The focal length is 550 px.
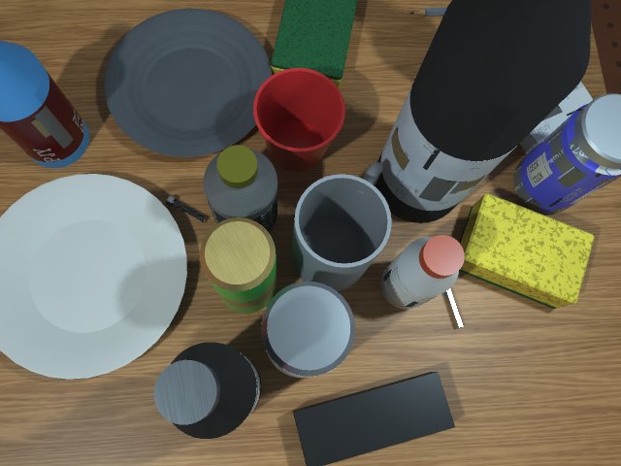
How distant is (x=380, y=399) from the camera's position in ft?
1.528

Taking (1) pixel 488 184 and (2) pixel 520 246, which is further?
(1) pixel 488 184

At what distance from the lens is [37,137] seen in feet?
1.535

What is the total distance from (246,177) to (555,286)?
0.941ft

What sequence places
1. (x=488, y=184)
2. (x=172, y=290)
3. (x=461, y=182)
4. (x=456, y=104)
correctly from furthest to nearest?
(x=488, y=184)
(x=172, y=290)
(x=461, y=182)
(x=456, y=104)

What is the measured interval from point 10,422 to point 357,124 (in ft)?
1.373

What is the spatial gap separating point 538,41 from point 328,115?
252mm

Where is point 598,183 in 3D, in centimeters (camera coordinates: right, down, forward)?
(23.6, -4.1, 45.8)

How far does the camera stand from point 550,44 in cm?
28.5

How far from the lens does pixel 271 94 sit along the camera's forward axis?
499mm

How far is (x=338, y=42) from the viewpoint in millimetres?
553

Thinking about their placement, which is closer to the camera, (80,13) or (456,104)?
(456,104)

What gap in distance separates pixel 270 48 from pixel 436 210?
0.246 meters

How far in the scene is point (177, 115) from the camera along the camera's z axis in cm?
54.8

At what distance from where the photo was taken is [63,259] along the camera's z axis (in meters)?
0.504

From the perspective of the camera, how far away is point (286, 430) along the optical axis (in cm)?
48.0

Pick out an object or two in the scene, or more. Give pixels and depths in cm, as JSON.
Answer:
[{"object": "plate", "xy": [185, 82], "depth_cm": 55.8}, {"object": "can", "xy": [308, 329], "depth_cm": 38.3}, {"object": "bottle", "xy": [201, 389], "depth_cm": 26.5}]

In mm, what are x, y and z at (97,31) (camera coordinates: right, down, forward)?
(-222, -209, 571)
